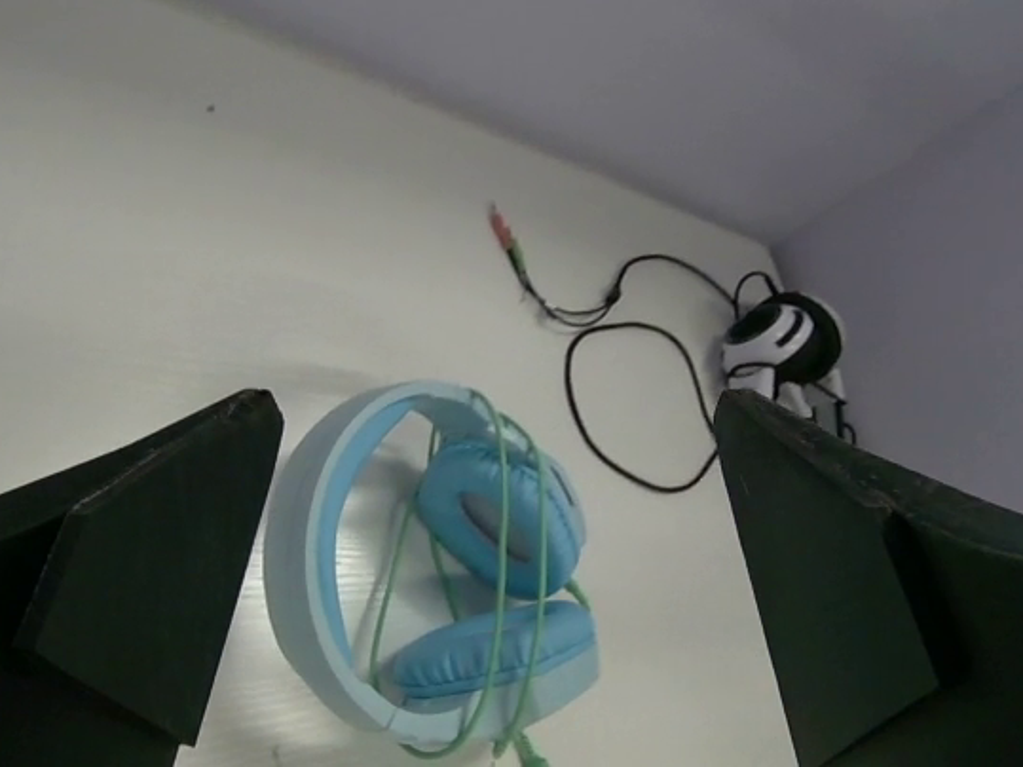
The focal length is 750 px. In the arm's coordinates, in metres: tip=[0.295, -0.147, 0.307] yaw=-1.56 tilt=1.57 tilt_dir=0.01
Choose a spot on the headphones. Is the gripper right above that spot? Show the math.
Headphones: at (490, 673)
Going straight down, the gripper lands at: (131, 685)
Error right in the image ≈ 0.140 m
Error up in the image ≈ 0.009 m
Image right, in the arm's axes = (cos(yaw), sin(yaw)) = (cos(-1.56), sin(-1.56)) = (0.011, -1.000)
Image up, in the arm's axes = (-sin(yaw), cos(yaw)) = (1.000, 0.011)
Move = error right · image right + error up · image up = 0.140 · (0.011, -1.000) + 0.009 · (1.000, 0.011) = (0.011, -0.140) m
Goal = tip + move = (0.295, -0.147) + (0.011, -0.140) = (0.306, -0.287) m
Distance to move = √(0.011² + (-0.140)²) = 0.140 m
Lined up (within 0.02 m)? 0.140 ≥ 0.02, so no
